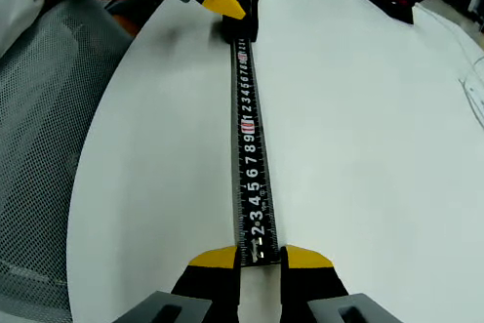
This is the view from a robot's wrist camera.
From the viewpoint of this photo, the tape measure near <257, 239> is 11 centimeters away.
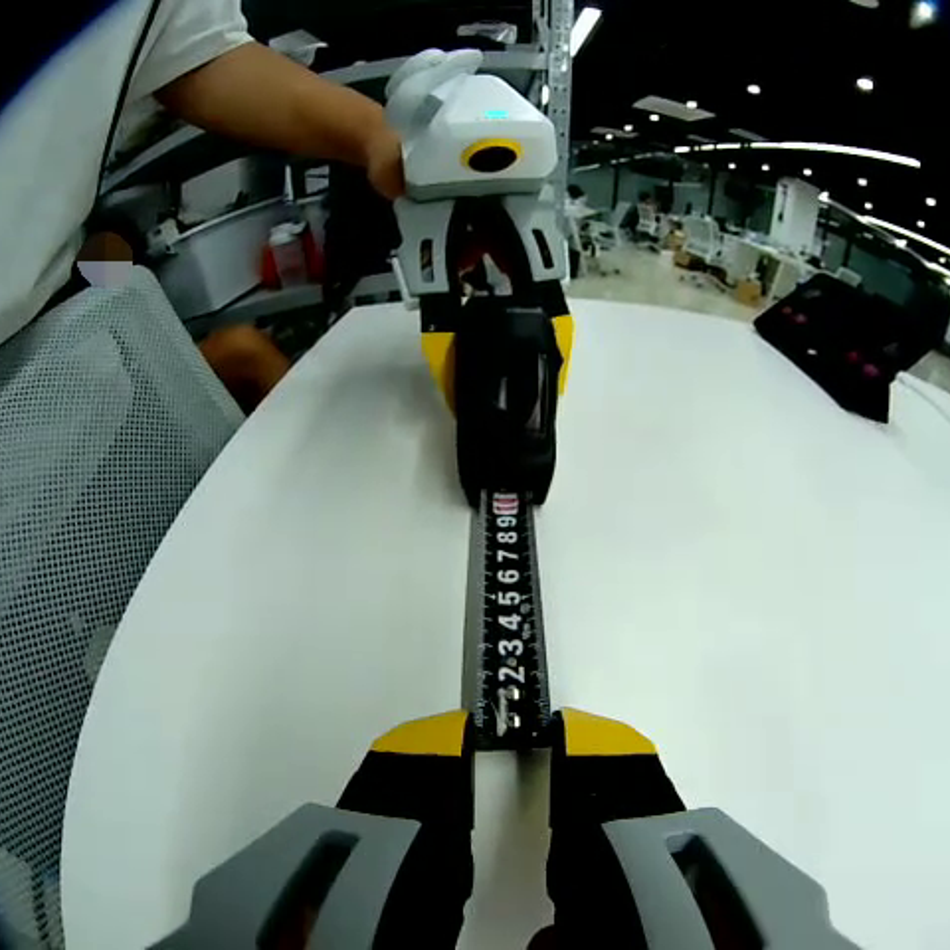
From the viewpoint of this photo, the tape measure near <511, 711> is 12 centimeters away.
